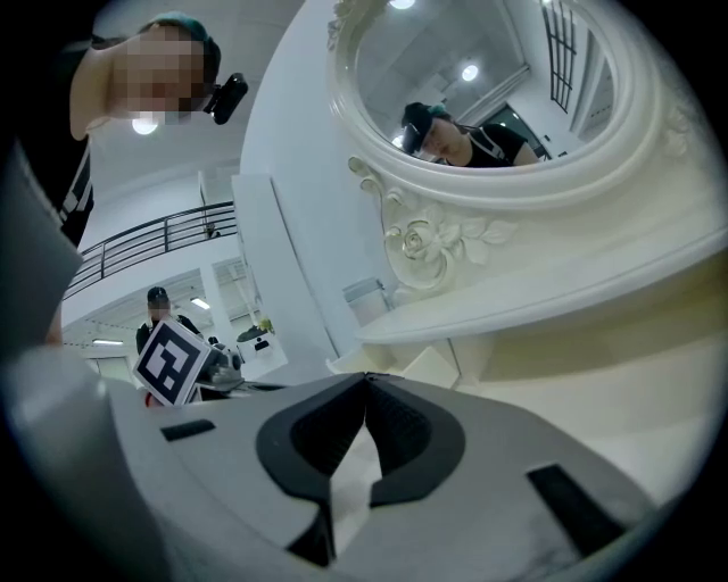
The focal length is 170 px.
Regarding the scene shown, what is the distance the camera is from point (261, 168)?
110.3cm

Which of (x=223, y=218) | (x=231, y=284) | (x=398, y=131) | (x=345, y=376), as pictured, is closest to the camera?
(x=345, y=376)

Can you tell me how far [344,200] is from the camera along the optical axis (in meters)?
0.474

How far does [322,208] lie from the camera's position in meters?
0.576

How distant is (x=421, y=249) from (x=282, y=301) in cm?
75.9

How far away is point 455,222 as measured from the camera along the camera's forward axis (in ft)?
0.732

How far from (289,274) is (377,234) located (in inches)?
24.55

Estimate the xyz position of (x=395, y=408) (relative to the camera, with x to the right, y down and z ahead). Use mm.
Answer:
(14, 60, 73)

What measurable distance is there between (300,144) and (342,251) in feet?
1.662

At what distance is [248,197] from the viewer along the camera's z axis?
2.750 feet

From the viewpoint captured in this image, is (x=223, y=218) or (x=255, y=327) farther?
(x=223, y=218)

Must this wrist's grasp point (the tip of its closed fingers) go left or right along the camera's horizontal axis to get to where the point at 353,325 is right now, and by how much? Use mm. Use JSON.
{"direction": "left", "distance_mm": 42}

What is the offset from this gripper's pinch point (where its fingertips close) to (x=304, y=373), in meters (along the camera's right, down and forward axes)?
(-0.297, 0.376, 0.663)

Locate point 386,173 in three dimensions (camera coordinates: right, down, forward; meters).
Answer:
(0.035, -0.196, 0.263)

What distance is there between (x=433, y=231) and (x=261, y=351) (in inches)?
84.97

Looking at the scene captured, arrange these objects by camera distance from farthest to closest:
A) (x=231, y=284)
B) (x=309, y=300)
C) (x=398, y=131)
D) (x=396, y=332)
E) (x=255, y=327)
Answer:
(x=231, y=284) > (x=255, y=327) > (x=309, y=300) > (x=398, y=131) > (x=396, y=332)

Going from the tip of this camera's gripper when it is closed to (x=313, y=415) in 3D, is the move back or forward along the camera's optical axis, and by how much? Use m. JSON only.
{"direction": "back", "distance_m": 0.046}

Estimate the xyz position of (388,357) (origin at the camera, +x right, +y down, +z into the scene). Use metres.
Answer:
(0.032, 0.098, 0.228)

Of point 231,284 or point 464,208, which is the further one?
point 231,284

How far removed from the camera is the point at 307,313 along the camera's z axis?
86.2cm

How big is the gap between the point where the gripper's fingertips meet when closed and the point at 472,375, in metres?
0.150

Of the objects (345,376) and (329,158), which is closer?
(345,376)

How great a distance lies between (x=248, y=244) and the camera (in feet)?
2.577

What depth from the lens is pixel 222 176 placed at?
288.5 cm

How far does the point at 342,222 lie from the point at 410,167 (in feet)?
1.038

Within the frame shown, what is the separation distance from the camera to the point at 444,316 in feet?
0.549

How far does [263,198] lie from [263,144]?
547mm
